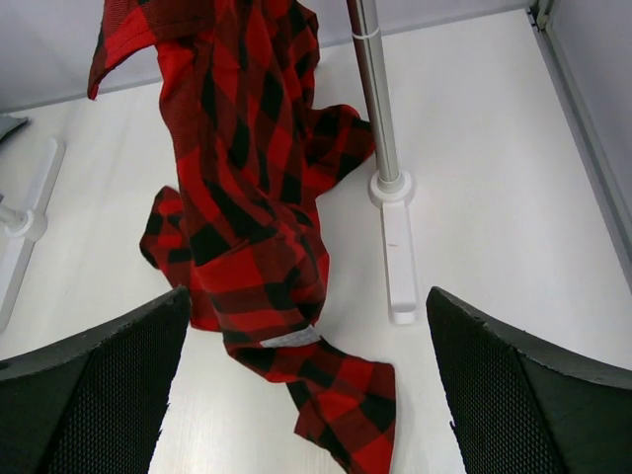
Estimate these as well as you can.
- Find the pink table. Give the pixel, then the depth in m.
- I don't see any pink table in this image.
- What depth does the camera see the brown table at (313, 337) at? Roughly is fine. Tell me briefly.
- I don't see any brown table in this image.
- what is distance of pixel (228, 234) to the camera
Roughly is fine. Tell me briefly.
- The estimated depth of pixel (228, 234) from the camera is 0.23 meters.
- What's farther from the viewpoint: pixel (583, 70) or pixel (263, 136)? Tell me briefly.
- Between pixel (583, 70) and pixel (263, 136), the object deeper in the scene is pixel (583, 70).
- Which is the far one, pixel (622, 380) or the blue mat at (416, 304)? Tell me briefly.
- I don't see any blue mat in this image.
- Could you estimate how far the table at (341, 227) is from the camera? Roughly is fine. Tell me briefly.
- Looking through the camera, the table at (341, 227) is about 0.53 meters away.
